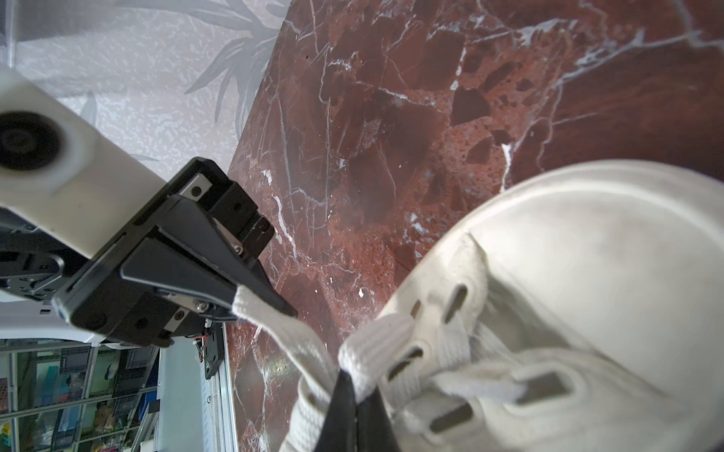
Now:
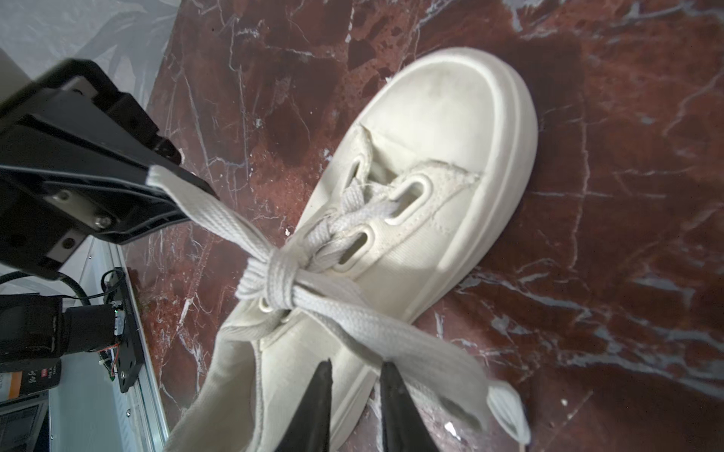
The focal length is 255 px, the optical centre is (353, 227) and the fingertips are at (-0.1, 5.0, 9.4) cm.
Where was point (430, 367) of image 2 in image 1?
out of view
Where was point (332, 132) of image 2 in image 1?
[423, 195]
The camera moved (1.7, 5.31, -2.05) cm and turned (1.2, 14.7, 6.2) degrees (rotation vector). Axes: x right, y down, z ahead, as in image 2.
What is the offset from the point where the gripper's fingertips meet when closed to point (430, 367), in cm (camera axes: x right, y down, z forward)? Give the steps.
Same point in image 1: out of view, so can't triangulate
Depth ≈ 8.6 cm
Right of the camera ≈ 2.6 cm
Down from the camera ≈ 4.4 cm
Offset = (right, down, depth) − fingertips = (2.6, 4.4, 8.6) − (-0.1, 5.0, 9.4) = (2.7, -0.6, -0.8) cm
Is that point where the fingertips would close? maybe
